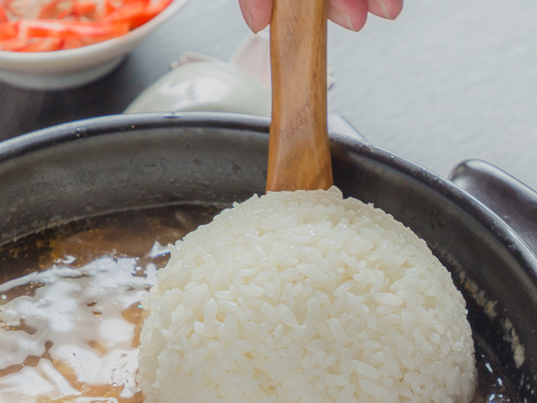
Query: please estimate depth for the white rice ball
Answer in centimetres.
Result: Close to 31.7 centimeters.
